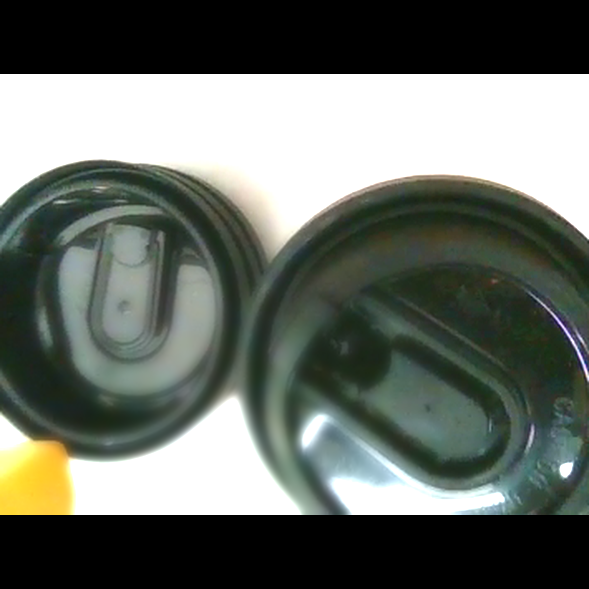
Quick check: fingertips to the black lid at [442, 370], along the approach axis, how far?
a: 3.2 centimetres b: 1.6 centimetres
a
